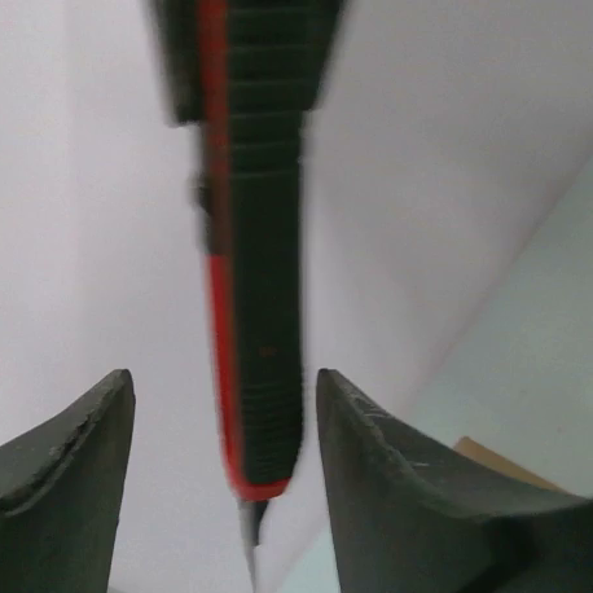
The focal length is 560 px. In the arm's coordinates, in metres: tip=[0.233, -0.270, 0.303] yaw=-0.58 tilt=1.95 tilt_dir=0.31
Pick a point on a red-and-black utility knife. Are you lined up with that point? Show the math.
Red-and-black utility knife: pixel (244, 45)
Going straight down, the gripper lands: right of the picture
Error right in the picture ≈ 0.060 m (measured in the arm's xy plane; from this camera angle, the point appears left of the landing spot)
Error up in the picture ≈ -0.051 m
Picture right, in the arm's axes = (cos(yaw), sin(yaw)) = (cos(-0.58), sin(-0.58)) = (0.836, -0.548)
Picture up, in the arm's axes = (-sin(yaw), cos(yaw)) = (0.548, 0.836)
Move = error right * picture right + error up * picture up = 0.060 * (0.836, -0.548) + (-0.051) * (0.548, 0.836) = (0.022, -0.076) m
New position = tip + move = (0.233, -0.270) + (0.022, -0.076) = (0.255, -0.346) m
Distance to move = sqrt(0.022^2 + (-0.076)^2) = 0.079 m
Lined up (within 0.02 m)? 0.079 >= 0.02, so no
